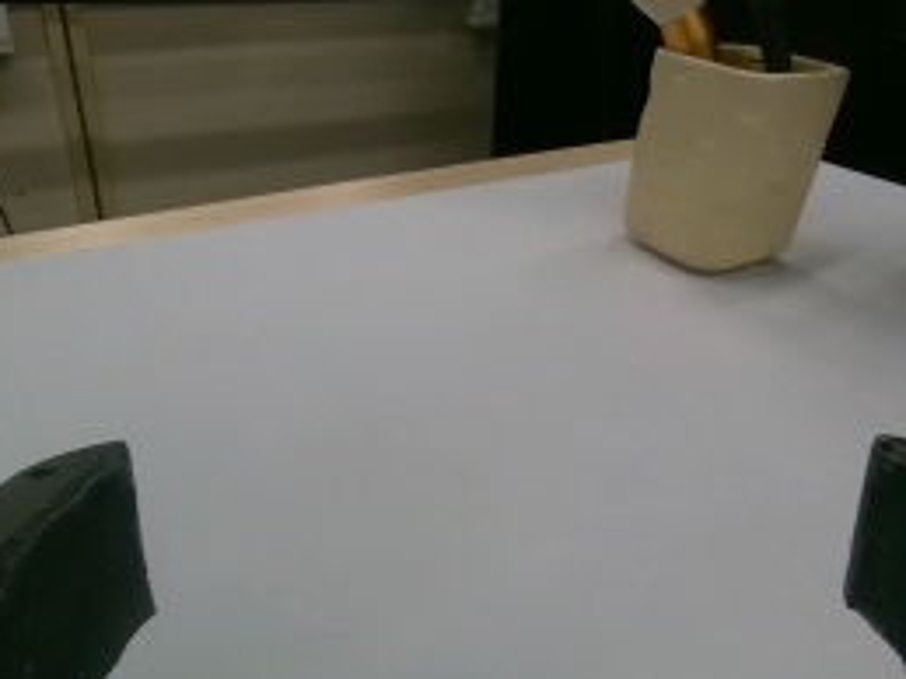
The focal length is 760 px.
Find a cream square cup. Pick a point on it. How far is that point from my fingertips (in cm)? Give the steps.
Where the fingertips would meet: at (489, 464), depth ~ 11.2 cm
Cream square cup: at (736, 120), depth ~ 38.0 cm
Forward = object depth - fingertip depth = 38.0 - 11.2 = 26.8 cm
Right of the fingertips ~ 15.0 cm
Down from the fingertips ~ -15.7 cm
Distance = sqrt(forward**2 + right**2 + down**2) = sqrt(26.8**2 + 15.0**2 + (-15.7)**2) = 34.5 cm
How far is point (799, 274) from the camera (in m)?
0.442
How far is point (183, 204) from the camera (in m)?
1.548
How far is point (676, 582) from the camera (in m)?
0.233
